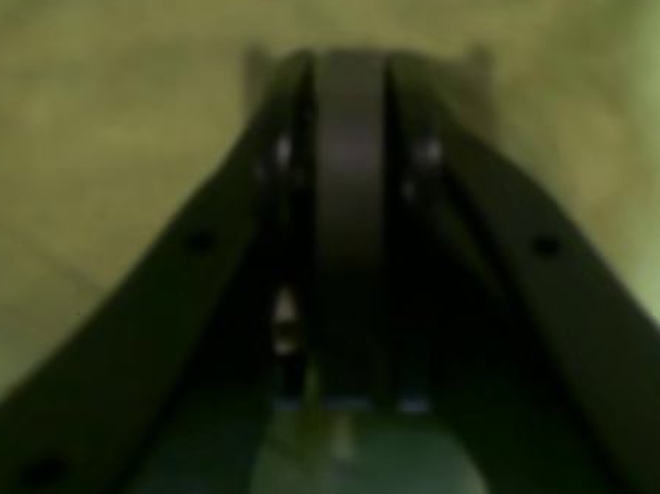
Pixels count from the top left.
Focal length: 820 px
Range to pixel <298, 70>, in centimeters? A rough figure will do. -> The camera is 11 centimeters from pixel <298, 70>.
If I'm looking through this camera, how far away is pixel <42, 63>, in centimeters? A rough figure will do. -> 11 centimeters from the camera.
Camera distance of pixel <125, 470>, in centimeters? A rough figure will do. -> Approximately 6 centimeters.
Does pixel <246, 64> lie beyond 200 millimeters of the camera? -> No
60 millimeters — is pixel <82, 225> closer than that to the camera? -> No
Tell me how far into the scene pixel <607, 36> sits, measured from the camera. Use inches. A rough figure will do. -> Its depth is about 4 inches.
